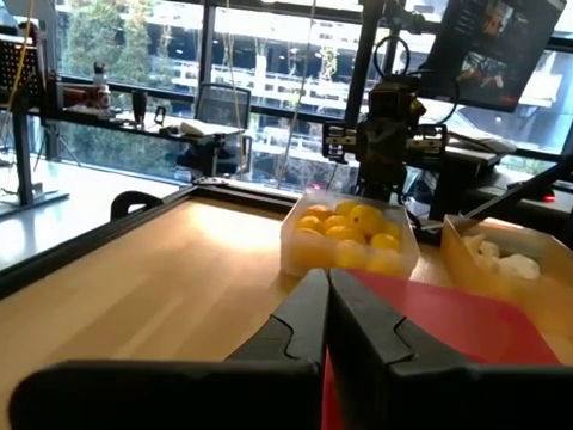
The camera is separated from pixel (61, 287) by 43 centimeters.
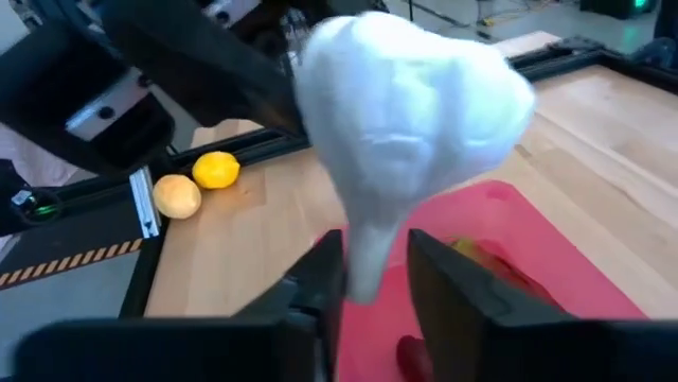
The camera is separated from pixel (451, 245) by 32 centimeters.
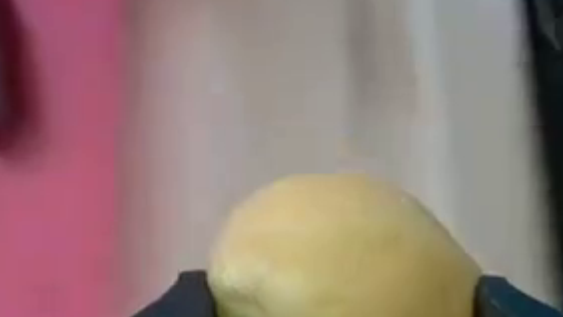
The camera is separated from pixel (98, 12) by 31 centimeters.
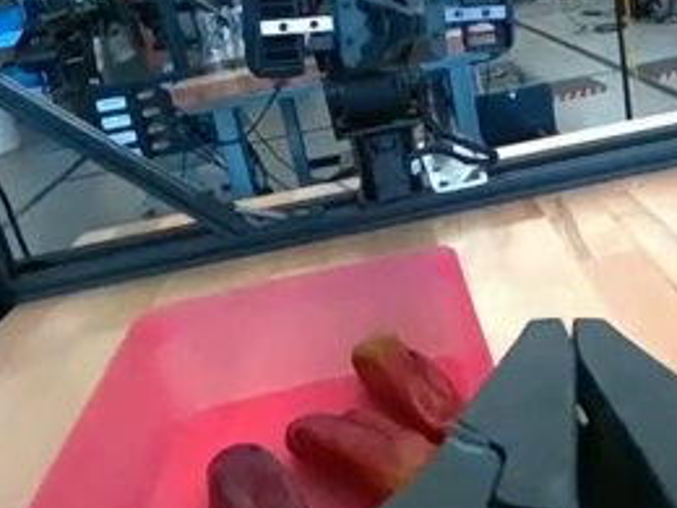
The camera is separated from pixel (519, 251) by 63 centimeters.
